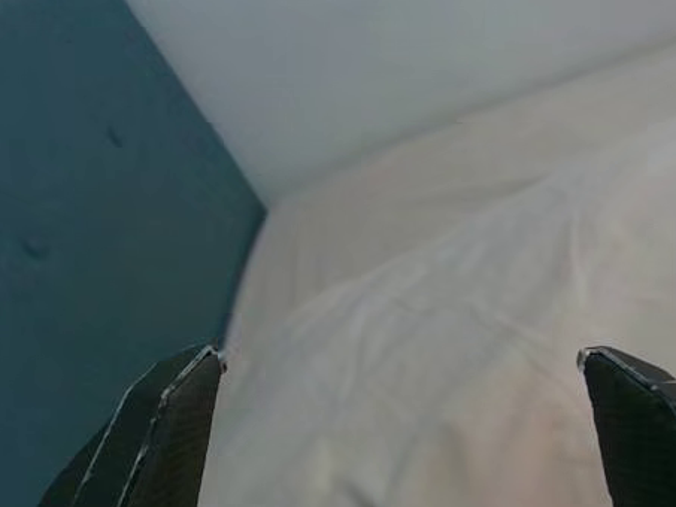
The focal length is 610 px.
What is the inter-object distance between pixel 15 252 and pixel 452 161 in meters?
0.575

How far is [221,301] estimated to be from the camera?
0.826m

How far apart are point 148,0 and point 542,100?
1.913 ft

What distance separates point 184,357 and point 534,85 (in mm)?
889

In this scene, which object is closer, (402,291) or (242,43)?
(402,291)

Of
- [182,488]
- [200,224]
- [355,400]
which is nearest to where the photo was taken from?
[182,488]

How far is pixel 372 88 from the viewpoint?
91.1cm

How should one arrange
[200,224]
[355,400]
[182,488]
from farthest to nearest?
[200,224] > [355,400] > [182,488]

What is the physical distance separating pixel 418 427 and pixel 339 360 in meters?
0.105

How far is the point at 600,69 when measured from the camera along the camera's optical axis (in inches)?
34.50

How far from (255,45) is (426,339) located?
63.2 centimetres

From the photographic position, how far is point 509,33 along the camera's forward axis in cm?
85.5

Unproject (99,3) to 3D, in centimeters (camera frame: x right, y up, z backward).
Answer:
(-30.9, 32.3, -82.0)

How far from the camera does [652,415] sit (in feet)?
0.272

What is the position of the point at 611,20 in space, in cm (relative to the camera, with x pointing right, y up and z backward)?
(38.0, 32.4, -84.3)

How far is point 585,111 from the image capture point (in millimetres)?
842

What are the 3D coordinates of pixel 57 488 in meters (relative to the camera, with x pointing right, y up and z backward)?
(-0.033, -0.028, -0.072)

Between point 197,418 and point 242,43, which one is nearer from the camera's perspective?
point 197,418

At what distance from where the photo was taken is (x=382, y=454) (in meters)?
0.359

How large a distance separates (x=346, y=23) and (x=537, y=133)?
1.010ft

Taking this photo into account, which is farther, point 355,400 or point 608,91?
point 608,91

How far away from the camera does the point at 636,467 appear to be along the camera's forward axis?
3.46 inches

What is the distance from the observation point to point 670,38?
2.802 ft
